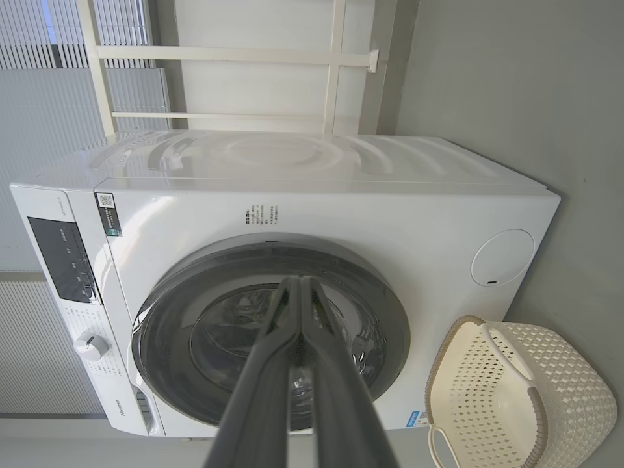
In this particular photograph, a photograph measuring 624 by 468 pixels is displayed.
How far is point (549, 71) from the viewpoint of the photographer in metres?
0.50

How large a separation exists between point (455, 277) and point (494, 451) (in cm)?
31.7

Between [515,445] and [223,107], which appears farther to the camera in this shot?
[223,107]

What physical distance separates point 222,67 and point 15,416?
91.51 inches

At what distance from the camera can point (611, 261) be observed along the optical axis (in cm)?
41.2

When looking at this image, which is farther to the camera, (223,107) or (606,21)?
(223,107)

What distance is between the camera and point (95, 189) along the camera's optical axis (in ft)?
1.27

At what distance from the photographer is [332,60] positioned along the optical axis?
1.04 m

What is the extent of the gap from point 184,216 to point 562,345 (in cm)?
54.7

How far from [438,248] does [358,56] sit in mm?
830

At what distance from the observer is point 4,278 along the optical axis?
129.0 cm

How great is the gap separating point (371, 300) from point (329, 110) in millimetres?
833

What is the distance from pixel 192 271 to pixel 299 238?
0.496ft

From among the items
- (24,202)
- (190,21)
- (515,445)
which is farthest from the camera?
(190,21)

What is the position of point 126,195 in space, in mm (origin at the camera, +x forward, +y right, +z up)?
(392, -241, 49)

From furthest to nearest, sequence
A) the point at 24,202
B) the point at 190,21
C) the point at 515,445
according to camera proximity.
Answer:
1. the point at 190,21
2. the point at 515,445
3. the point at 24,202

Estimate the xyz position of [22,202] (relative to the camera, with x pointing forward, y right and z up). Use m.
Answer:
(0.387, -0.388, 0.042)

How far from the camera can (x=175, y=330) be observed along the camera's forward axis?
472 millimetres

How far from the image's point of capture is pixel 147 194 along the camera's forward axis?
15.60 inches

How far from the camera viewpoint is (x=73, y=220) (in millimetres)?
400

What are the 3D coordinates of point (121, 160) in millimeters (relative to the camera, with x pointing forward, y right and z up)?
(493, -311, 121)

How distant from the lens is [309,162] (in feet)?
1.75

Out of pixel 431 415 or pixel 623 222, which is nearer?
pixel 623 222
